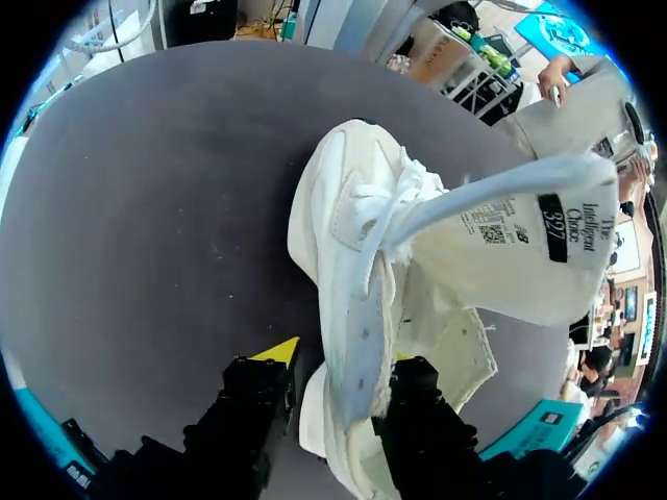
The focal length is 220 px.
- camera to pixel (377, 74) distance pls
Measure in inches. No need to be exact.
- That's 10 inches.
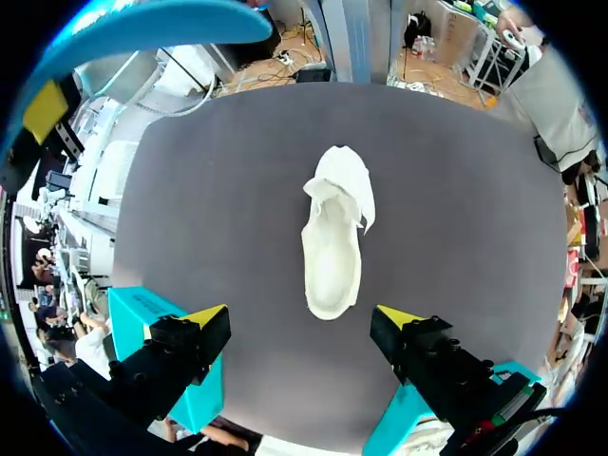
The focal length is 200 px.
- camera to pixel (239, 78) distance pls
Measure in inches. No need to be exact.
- That's 59 inches.
